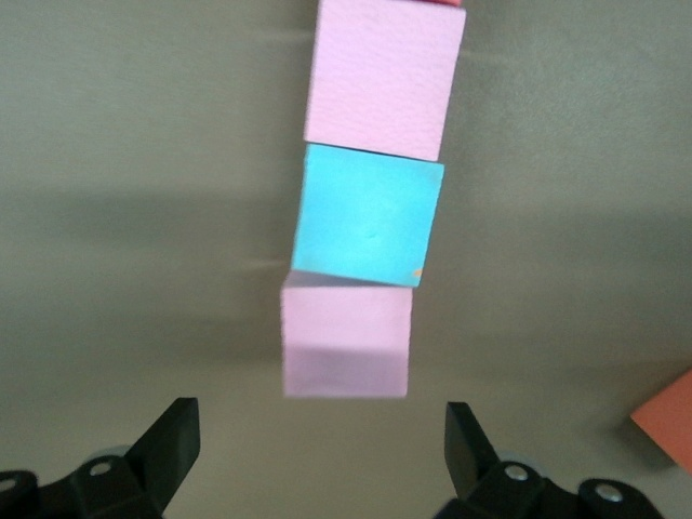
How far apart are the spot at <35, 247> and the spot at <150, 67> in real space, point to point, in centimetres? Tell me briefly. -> The distance of the spot at <35, 247> from the spot at <150, 67> is about 13.0 centimetres.
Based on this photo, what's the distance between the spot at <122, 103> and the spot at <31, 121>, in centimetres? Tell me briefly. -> A string stretched from the spot at <122, 103> to the spot at <31, 121> would measure 5.4 centimetres.
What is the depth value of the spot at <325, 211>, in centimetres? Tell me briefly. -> Measured from the camera, the spot at <325, 211> is 19.0 centimetres away.
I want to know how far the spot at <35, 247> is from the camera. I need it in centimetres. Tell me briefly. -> From the viewpoint of this photo, the spot at <35, 247> is 25.3 centimetres away.
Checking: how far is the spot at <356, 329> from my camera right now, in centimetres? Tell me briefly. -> Seen from the camera, the spot at <356, 329> lies at a depth of 20.2 centimetres.
